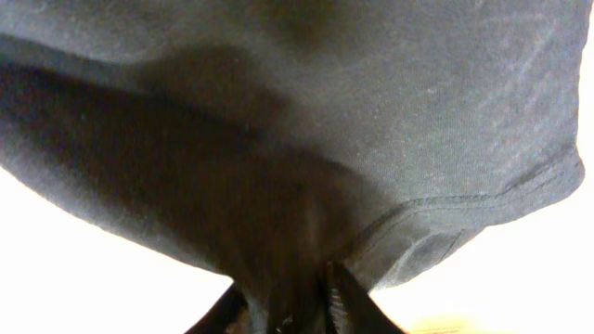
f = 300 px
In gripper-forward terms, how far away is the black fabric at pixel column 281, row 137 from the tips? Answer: 41 millimetres
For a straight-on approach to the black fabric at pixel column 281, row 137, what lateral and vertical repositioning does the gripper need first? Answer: left by 5 millimetres; up by 32 millimetres
